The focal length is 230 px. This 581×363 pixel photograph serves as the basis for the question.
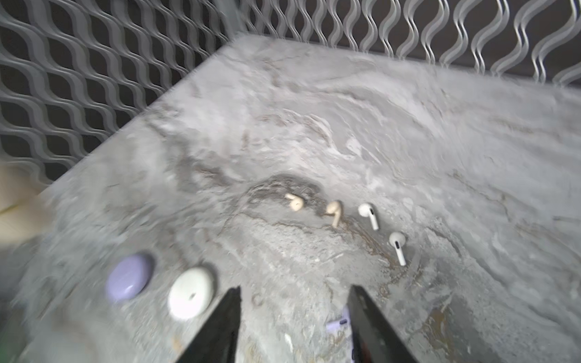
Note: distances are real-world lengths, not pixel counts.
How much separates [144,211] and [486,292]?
0.442 metres

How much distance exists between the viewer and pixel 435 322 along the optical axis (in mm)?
220

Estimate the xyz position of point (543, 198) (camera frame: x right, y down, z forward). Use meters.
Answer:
(0.281, 0.018, 0.254)

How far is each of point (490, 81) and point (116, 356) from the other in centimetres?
61.6

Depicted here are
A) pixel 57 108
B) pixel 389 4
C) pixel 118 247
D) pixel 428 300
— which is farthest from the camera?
pixel 57 108

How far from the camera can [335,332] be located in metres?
0.234

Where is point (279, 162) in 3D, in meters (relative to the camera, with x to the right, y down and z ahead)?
(-0.017, -0.029, 0.364)

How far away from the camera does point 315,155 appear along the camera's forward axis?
1.169ft

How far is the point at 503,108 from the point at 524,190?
0.436 feet

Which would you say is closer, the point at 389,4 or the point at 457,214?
the point at 457,214

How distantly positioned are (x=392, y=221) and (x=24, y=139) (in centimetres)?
66.2

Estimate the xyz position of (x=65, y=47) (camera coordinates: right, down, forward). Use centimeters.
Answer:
(-43.0, -24.2, 43.7)

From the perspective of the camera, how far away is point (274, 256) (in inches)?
11.30

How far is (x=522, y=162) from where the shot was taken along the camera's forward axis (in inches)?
11.02

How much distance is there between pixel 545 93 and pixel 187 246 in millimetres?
551

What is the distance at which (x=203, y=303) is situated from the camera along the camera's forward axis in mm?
261

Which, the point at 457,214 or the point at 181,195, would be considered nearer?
the point at 457,214

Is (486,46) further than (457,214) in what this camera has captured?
Yes

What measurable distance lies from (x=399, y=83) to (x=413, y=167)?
17.6cm

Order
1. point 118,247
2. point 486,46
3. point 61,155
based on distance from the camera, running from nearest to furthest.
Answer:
point 118,247 < point 486,46 < point 61,155

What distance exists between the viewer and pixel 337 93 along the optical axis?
42.1 centimetres

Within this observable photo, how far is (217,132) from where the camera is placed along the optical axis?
0.433 m

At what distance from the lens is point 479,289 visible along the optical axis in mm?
225
